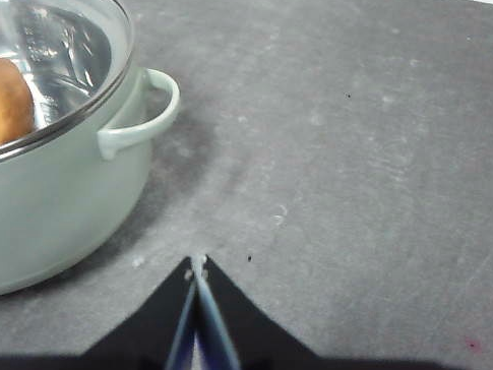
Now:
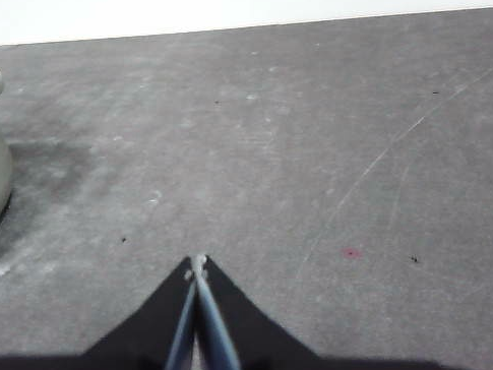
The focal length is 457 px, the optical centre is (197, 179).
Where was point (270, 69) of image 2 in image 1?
[411, 63]
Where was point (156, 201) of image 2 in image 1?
[281, 219]
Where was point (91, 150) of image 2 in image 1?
[216, 130]
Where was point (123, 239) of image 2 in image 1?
[249, 257]
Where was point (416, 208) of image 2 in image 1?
out of view
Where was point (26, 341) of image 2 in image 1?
hidden
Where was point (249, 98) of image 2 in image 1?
[385, 100]
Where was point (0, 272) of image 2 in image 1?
[135, 263]
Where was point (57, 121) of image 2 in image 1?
[179, 75]
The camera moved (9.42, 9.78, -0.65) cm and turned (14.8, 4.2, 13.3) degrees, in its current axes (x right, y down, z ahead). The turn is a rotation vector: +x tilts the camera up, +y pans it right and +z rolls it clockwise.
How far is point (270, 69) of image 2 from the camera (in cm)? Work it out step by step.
Match in image 1: (411, 63)
Lens distortion: small
With the camera's turn undone = (411, 63) rotated by (-14.8, -4.2, -13.3) degrees = (347, 145)
Shift in x = 347 - 270 = 77 px
Pixels from centre = 347 - 197 = 150 px
Depth = (focal length * move right - pixels from centre * move ahead) / shift = (457 * 9.42 - 150 * (-0.65)) / 77 = (4304.94 - (-97.5)) / 77 = 4402.44 / 77 = 57.2 cm
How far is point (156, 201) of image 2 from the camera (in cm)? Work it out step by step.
Match in image 1: (281, 219)
Lens distortion: small
With the camera's turn undone = (281, 219) rotated by (-14.8, -4.2, -13.3) degrees = (272, 323)
Shift in y = 323 - 201 = 122 px
Pixels from centre = 323 - 179 = 144 px
Depth = (focal length * move down - pixels from centre * move ahead) / shift = (457 * 9.78 - 144 * (-0.65)) / 122 = (4469.46 - (-93.6)) / 122 = 4563.06 / 122 = 37.4 cm
